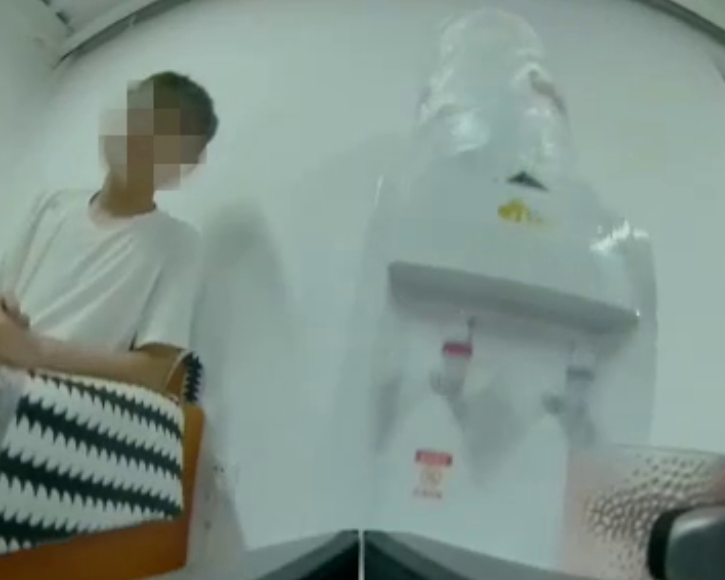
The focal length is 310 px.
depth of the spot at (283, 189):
69 centimeters
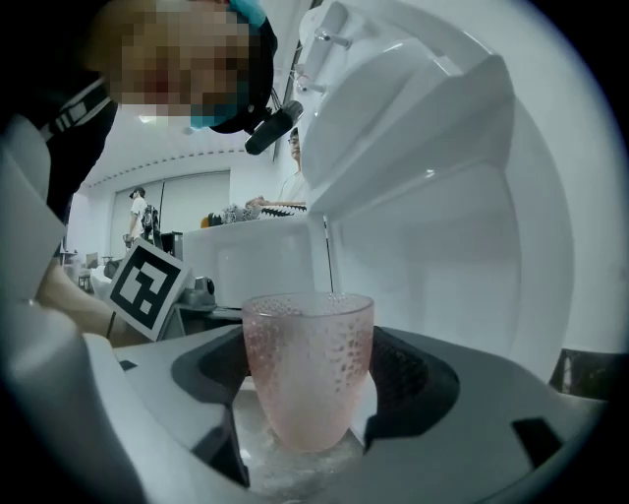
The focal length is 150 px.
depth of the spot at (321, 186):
19 centimeters
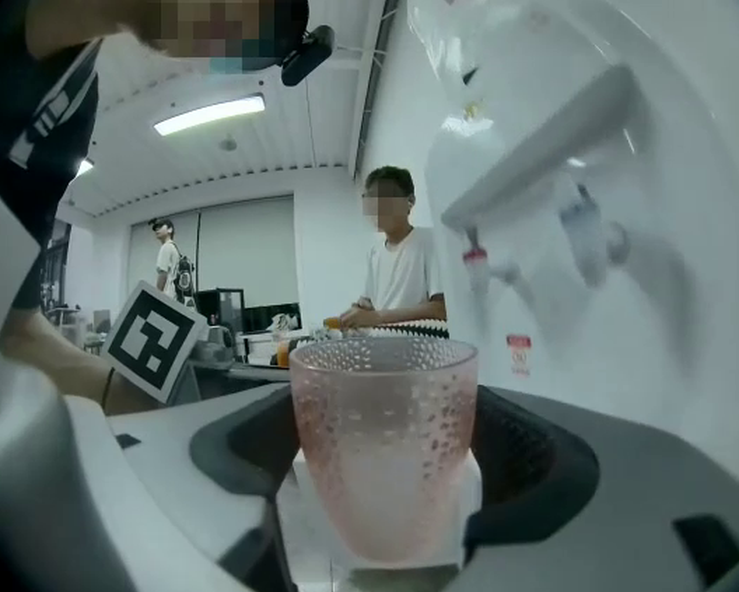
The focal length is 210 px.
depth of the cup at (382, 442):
6 centimeters
